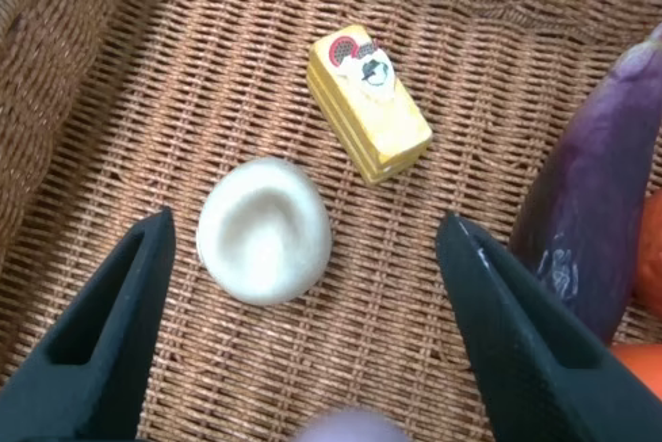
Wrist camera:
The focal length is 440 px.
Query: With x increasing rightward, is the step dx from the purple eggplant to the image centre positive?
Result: no
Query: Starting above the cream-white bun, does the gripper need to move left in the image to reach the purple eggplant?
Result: no
